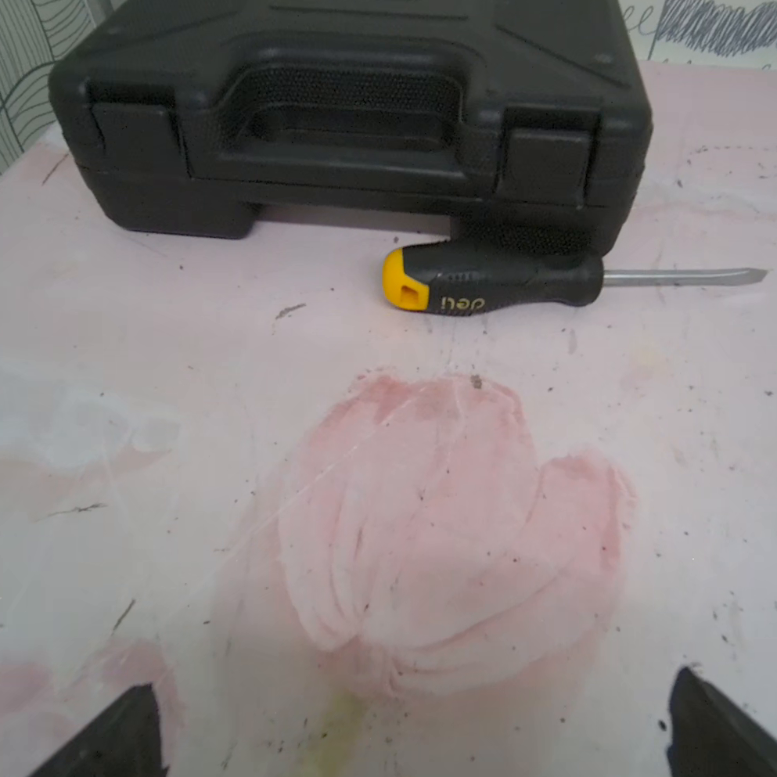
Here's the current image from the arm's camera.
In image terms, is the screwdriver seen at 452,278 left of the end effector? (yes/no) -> No.
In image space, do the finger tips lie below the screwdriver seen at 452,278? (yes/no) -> Yes.
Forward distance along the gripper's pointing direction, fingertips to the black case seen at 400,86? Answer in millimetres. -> The black case seen at 400,86 is 179 mm ahead.
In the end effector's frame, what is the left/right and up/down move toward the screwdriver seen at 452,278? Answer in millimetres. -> Move the gripper 14 mm right and 42 mm up.
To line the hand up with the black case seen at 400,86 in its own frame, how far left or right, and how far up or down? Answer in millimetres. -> To center the black case seen at 400,86 on the tool axis, the gripper moves 6 mm left and 103 mm up.
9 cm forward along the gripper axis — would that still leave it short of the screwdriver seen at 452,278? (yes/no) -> Yes.
